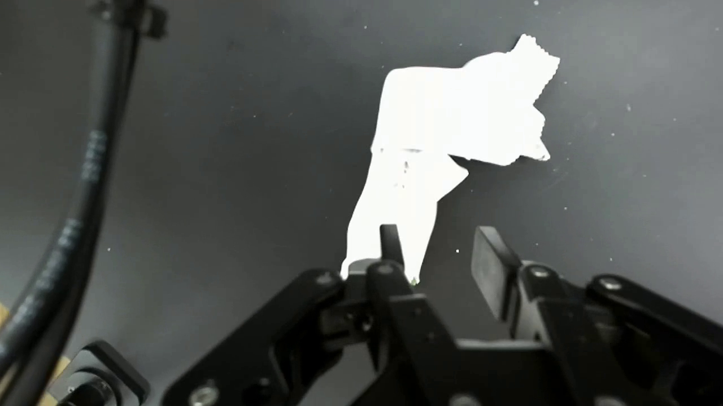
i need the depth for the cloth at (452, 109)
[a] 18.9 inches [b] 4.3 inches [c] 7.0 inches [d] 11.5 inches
[d]
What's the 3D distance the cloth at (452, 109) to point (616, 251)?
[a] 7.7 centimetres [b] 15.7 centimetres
[b]
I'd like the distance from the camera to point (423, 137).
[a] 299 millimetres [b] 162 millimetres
[a]
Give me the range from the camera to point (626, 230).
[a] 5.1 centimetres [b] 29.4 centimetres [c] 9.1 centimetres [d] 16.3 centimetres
[b]
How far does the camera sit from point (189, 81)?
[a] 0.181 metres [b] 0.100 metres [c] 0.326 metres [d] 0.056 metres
[c]
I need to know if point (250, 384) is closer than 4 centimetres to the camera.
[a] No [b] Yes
[a]
